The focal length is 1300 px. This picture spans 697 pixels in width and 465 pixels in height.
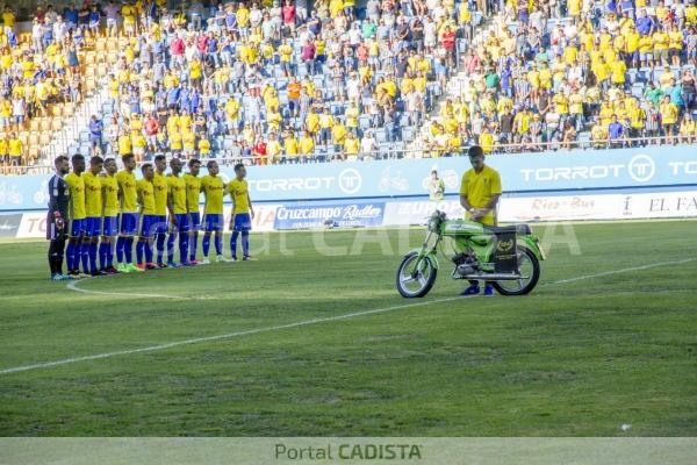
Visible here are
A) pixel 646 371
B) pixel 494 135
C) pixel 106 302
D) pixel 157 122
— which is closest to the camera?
pixel 646 371

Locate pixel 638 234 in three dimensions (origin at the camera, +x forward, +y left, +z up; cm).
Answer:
(2983, -663, -4)

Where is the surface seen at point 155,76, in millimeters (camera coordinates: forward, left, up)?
(48594, 7211, 5825)

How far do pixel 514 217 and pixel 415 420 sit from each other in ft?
98.7

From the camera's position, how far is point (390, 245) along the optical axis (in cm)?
3016

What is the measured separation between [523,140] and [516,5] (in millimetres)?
5200

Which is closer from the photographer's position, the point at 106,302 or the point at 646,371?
the point at 646,371

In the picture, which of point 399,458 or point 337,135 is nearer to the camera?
point 399,458

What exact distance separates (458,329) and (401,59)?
99.5 ft

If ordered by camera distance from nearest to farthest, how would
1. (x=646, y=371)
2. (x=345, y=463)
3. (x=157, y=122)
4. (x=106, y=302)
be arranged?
1. (x=345, y=463)
2. (x=646, y=371)
3. (x=106, y=302)
4. (x=157, y=122)

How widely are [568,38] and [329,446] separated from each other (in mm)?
33350

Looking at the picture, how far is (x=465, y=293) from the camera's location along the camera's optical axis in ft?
56.4

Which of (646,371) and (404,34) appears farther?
(404,34)

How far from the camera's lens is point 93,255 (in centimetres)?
2525

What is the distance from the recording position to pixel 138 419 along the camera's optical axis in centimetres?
877

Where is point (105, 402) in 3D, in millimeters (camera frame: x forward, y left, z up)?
(9484, 1771, -1238)

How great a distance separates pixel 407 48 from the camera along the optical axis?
43.2 metres

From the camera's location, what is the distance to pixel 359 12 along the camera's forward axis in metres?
46.3

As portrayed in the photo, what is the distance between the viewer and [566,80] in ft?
127

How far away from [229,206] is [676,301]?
3047 cm

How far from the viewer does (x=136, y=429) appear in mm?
8391

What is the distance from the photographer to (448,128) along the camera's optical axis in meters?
40.0

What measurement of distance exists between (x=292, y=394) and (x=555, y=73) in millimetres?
30785
